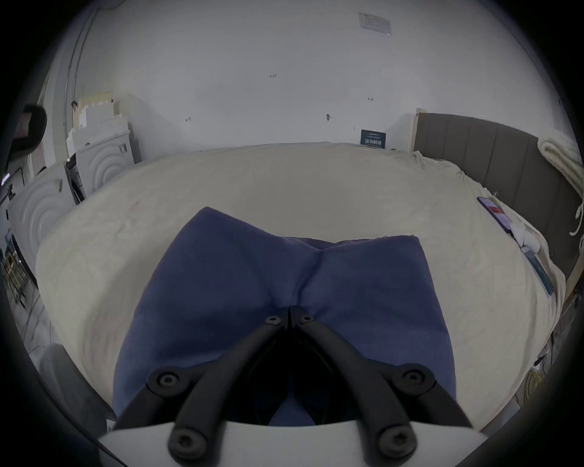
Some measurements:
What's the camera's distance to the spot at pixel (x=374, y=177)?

It's 378 mm away.

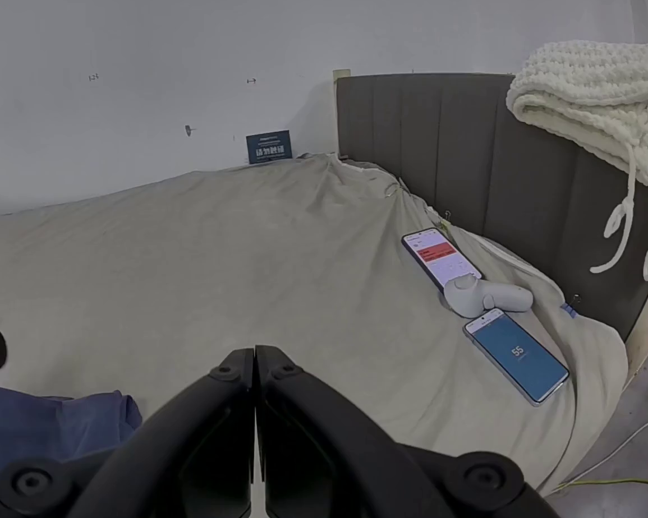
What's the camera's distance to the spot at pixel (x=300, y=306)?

It's 464 mm away.

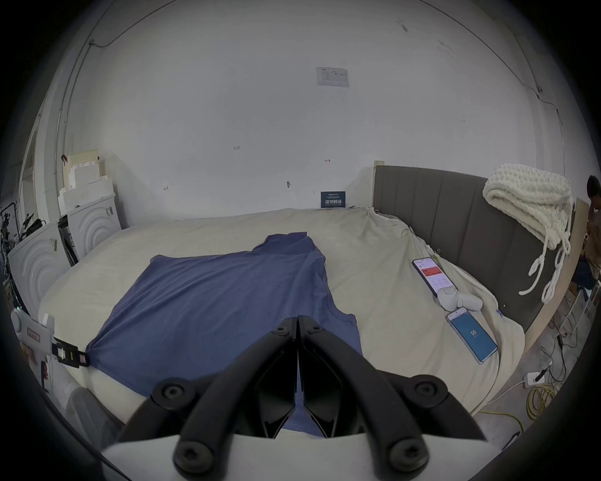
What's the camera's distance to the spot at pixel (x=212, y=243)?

It's 712 mm away.

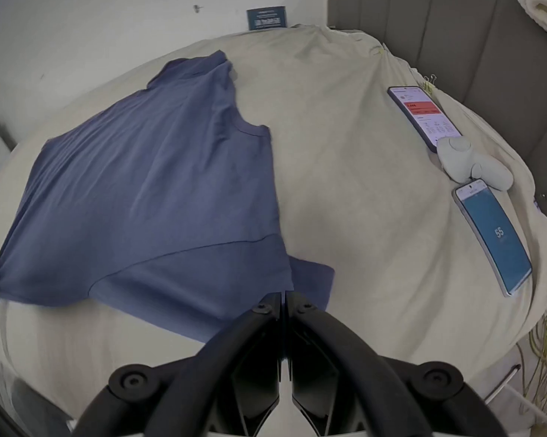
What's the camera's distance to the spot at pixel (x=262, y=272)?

It's 182 mm away.

